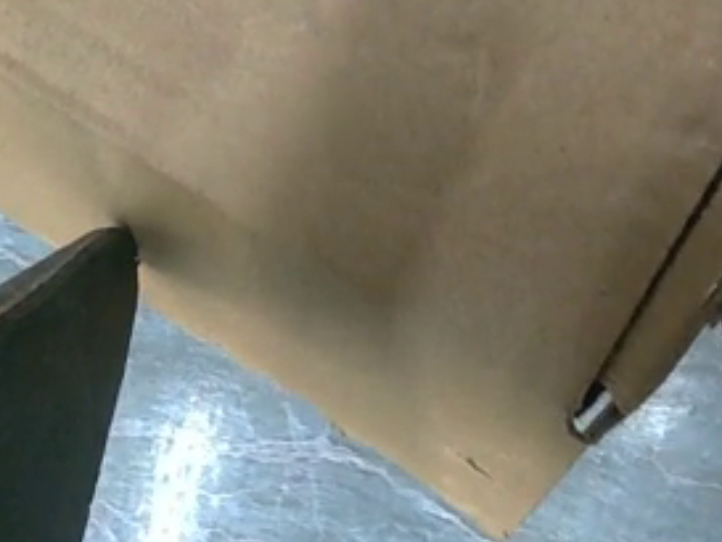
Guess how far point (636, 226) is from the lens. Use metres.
It's roughly 0.115m from the lens.
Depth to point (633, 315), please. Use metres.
Somewhere near 0.120m.
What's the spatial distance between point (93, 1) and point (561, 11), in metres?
Roughly 0.060m in a straight line.
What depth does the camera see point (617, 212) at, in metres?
Approximately 0.115m.
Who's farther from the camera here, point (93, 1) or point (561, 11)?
Point (93, 1) is more distant.
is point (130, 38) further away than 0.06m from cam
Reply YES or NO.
YES
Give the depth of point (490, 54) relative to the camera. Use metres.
0.114m, roughly.
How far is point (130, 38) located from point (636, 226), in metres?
Approximately 0.066m.
